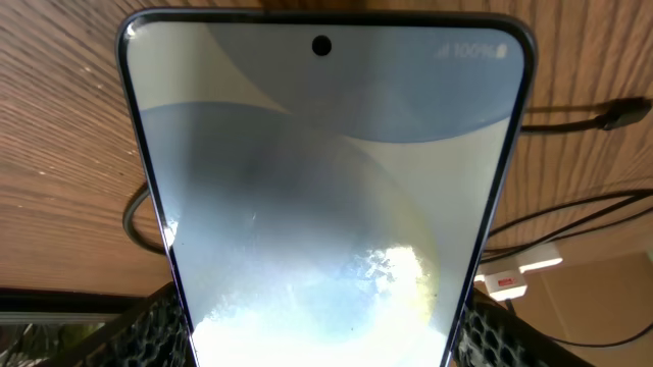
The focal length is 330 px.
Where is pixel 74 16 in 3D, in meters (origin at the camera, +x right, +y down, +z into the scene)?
(-0.065, -0.043, 0.084)

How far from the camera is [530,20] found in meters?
0.107

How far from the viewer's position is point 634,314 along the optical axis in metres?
0.711

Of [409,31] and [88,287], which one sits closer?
[409,31]

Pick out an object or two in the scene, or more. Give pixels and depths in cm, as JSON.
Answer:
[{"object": "screen", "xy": [327, 205], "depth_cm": 7.2}]

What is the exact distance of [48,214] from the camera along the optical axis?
0.576 feet

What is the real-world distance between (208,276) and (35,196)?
0.135 meters

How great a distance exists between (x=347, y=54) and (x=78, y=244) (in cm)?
24.0

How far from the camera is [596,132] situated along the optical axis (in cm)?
18.3

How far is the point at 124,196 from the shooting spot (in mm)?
170

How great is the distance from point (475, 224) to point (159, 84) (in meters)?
0.071

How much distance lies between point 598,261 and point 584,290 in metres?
0.076

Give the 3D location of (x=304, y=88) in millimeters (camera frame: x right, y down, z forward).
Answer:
(-4, -18, 61)

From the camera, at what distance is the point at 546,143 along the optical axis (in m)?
0.187

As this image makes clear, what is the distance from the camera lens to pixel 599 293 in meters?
0.747

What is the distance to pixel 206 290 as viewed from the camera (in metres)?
0.084

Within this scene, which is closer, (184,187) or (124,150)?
(184,187)

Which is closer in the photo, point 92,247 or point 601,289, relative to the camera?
point 92,247
